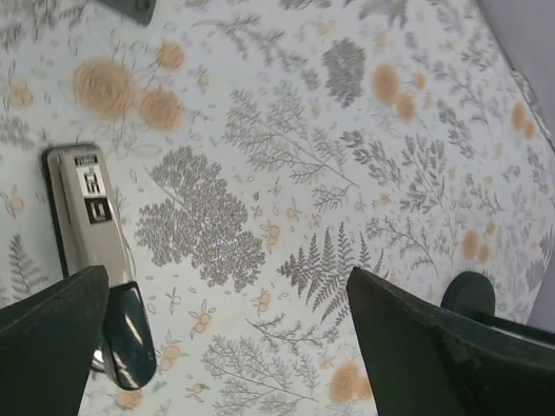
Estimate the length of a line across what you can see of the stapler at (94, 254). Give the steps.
True span ≈ 14.5 cm
Opposite edges: (65, 146), (130, 389)
Span in pixels = √((130 − 65)² + (389 − 146)²) = 252 px
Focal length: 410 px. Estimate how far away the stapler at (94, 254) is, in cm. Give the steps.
Depth = focal length × true span / span in pixels = 410 × 14.5 / 252 = 23.6 cm
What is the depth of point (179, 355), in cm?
32.5
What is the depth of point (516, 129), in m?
0.574
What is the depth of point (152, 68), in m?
0.287
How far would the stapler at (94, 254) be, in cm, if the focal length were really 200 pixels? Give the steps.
Depth = focal length × true span / span in pixels = 200 × 14.5 / 252 = 11.5 cm
